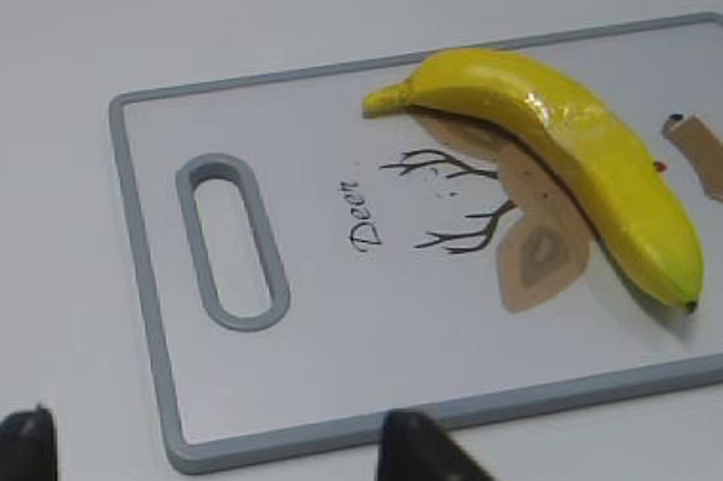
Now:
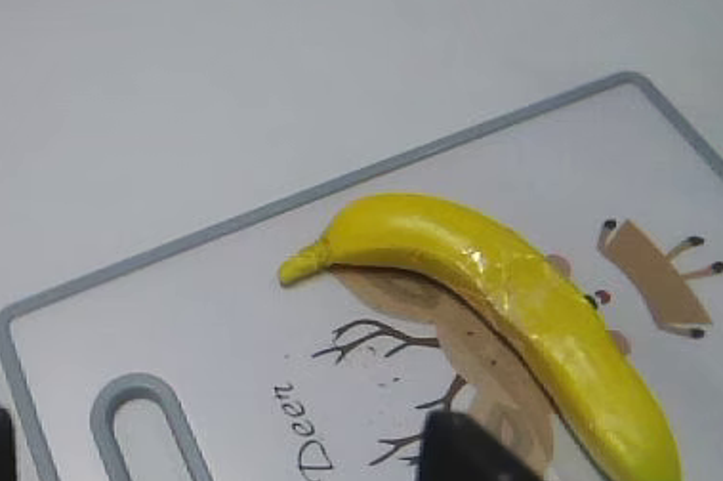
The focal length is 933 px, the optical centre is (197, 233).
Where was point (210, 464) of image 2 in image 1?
[272, 225]
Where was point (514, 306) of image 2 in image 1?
[571, 138]
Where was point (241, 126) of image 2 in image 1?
[353, 9]
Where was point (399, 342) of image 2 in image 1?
[461, 170]
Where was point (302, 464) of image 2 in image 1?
[353, 237]
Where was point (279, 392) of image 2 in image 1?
[344, 186]
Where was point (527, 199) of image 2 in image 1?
[602, 89]
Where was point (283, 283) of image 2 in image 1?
[365, 114]
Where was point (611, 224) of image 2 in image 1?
[677, 117]
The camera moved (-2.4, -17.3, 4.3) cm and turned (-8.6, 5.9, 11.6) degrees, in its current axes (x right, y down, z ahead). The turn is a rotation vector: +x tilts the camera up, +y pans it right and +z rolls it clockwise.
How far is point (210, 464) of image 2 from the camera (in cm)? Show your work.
Same point in image 1: (272, 225)
Lens distortion: small
Corrected for the turn = (272, 225) rotated by (8.6, -5.9, -11.6) degrees = (159, 79)
Shift in y = 79 - 464 = -385 px
Pixels from centre = 79 - 233 = -154 px
Depth = (focal length * move down - pixels from centre * move ahead) / shift = (933 * (-17.3) - (-154) * 4.3) / (-385) = (-16140.9 - (-662.2)) / (-385) = -15478.7 / (-385) = 40.2 cm
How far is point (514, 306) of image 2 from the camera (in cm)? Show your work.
Same point in image 1: (571, 138)
Lens distortion: small
Corrected for the turn = (571, 138) rotated by (8.6, -5.9, -11.6) degrees = (434, -65)
Shift in y = -65 - 306 = -371 px
Pixels from centre = -65 - 233 = -298 px
Depth = (focal length * move down - pixels from centre * move ahead) / shift = (933 * (-17.3) - (-298) * 4.3) / (-371) = (-16140.9 - (-1281.4)) / (-371) = -14859.5 / (-371) = 40.1 cm
